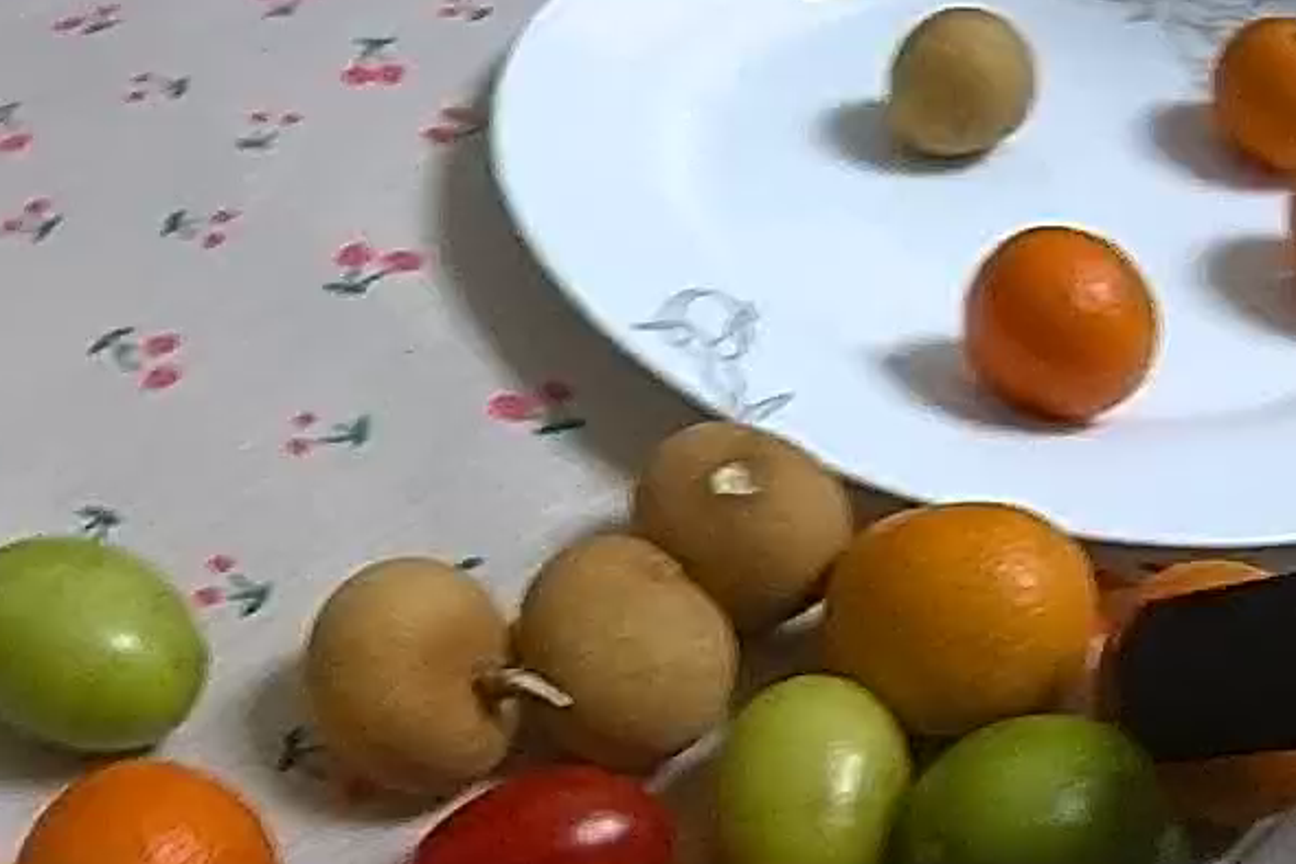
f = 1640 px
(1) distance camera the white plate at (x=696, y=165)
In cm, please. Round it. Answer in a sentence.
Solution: From the viewpoint of this photo, the white plate at (x=696, y=165) is 29 cm away.
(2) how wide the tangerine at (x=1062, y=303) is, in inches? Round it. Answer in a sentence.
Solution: From the image, the width of the tangerine at (x=1062, y=303) is estimated at 1 in.
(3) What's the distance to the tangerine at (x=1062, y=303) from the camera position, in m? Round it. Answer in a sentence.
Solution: From the viewpoint of this photo, the tangerine at (x=1062, y=303) is 0.23 m away.
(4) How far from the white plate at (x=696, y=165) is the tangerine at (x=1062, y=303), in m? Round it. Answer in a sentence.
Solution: Between the tangerine at (x=1062, y=303) and the white plate at (x=696, y=165), the distance is 0.08 m.
